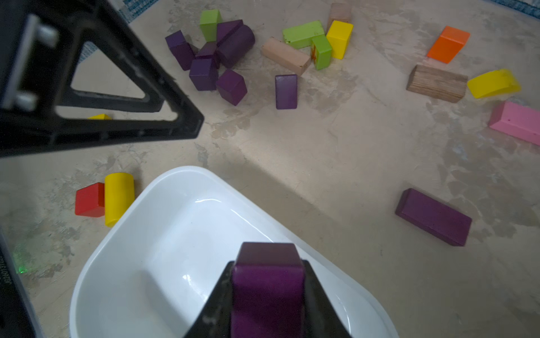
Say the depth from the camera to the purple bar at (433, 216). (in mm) Around 192 mm.
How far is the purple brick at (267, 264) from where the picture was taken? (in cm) Maybe 7.9 cm.
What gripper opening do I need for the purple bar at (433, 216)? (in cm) Around 3.2 cm, I'd say.
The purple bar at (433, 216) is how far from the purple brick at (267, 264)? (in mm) About 203 mm.
